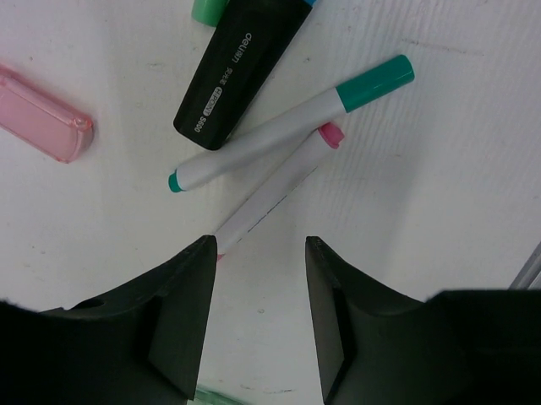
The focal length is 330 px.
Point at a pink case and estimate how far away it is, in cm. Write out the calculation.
Pixel: (41, 114)
Edges: (23, 140), (51, 93)
Size in pixels = sqrt((51 - 23)^2 + (140 - 93)^2) = 55 px
True size: about 2.6 cm
Distance = focal length * true size / size in pixels = 330 * 2.6 / 55 = 15.6 cm
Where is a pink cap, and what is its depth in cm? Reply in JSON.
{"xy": [331, 135], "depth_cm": 14.9}
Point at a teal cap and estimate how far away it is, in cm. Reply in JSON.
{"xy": [376, 83], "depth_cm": 13.5}
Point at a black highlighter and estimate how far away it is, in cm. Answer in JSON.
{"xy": [240, 71], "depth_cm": 13.1}
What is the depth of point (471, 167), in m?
0.160
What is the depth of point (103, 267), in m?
0.209
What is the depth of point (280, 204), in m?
0.178
